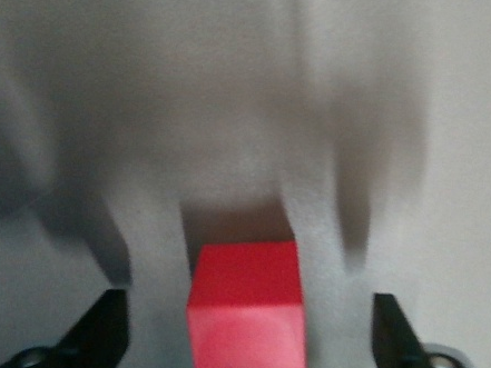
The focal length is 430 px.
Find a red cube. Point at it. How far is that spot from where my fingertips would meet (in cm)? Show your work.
Where the fingertips would meet: pixel (249, 321), depth ≈ 16.4 cm
Red cube: pixel (244, 308), depth ≈ 12.2 cm
Ahead = object depth - fingertip depth = 12.2 - 16.4 = -4.2 cm
Right of the fingertips ≈ 0.1 cm
Down from the fingertips ≈ -1.9 cm
Total distance = √(ahead² + right² + down²) = √((-4.2)² + 0.1² + (-1.9)²) = 4.6 cm
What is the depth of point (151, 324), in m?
0.174
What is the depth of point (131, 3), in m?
0.128
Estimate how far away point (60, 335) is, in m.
0.172
